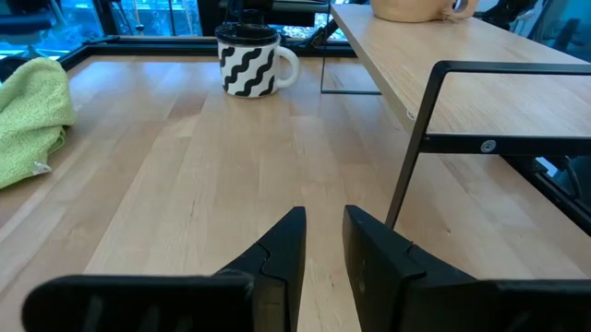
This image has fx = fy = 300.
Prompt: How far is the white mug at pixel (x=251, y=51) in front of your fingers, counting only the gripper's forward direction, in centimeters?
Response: 41.1 cm

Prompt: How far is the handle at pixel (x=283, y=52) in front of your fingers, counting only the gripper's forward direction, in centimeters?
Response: 44.1 cm

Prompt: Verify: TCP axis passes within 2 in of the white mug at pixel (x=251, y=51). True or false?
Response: False

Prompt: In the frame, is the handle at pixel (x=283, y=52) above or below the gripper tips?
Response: Above

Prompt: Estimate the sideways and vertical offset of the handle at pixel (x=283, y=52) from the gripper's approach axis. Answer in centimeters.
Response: Left 3.6 cm, then up 7.0 cm

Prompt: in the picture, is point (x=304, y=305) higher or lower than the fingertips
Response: Lower

